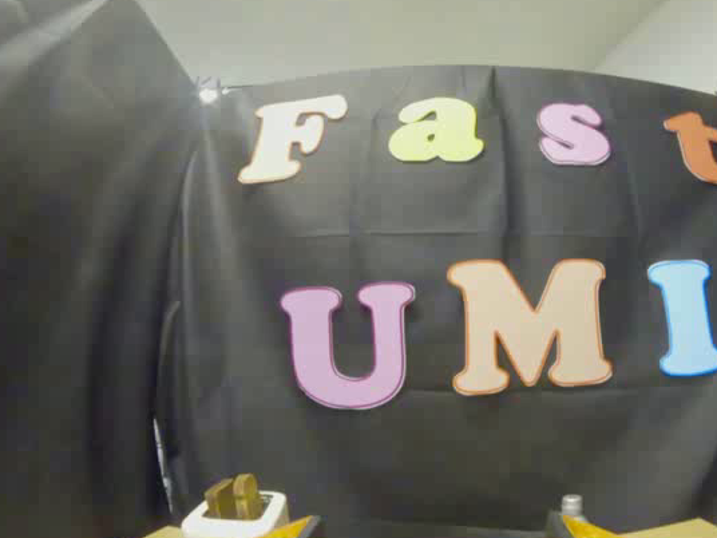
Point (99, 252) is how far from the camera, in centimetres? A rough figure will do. 83 centimetres.
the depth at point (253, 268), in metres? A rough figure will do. 1.05 metres.
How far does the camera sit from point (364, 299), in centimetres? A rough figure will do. 96 centimetres.
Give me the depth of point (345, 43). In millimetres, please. 1647 millimetres.
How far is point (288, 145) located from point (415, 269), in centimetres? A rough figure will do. 56 centimetres.
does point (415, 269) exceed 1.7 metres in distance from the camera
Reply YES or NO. NO.
